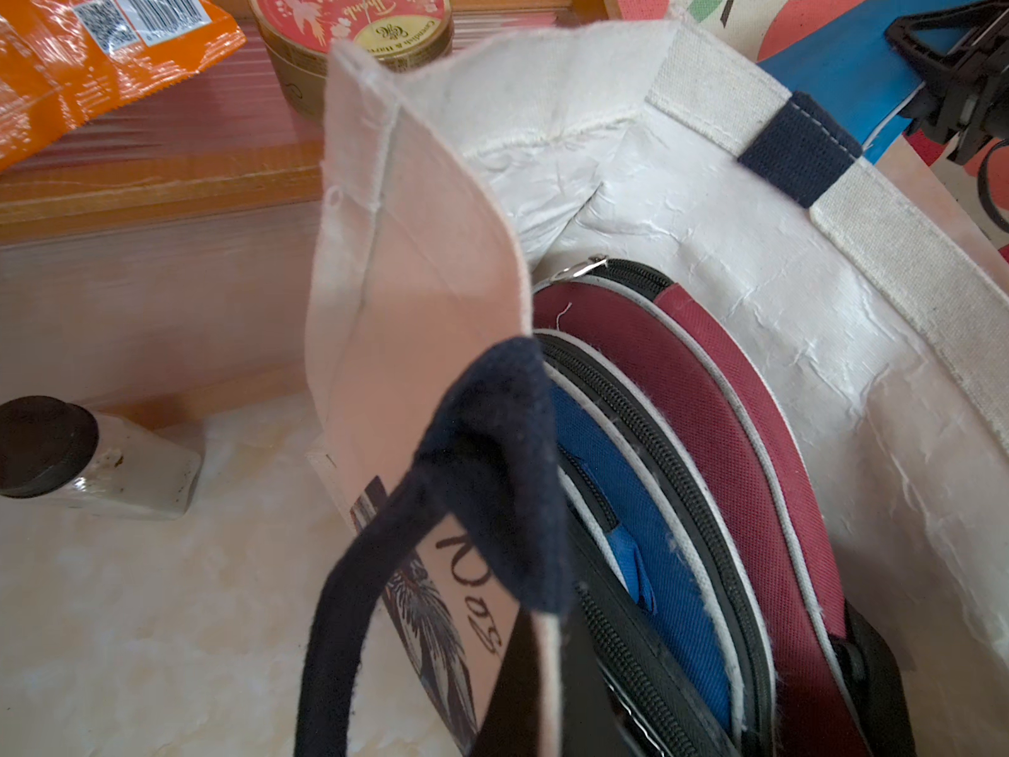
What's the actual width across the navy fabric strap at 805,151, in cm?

Close to 3.4cm.

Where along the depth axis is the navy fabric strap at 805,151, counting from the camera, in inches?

Roughly 6.4in from the viewpoint.

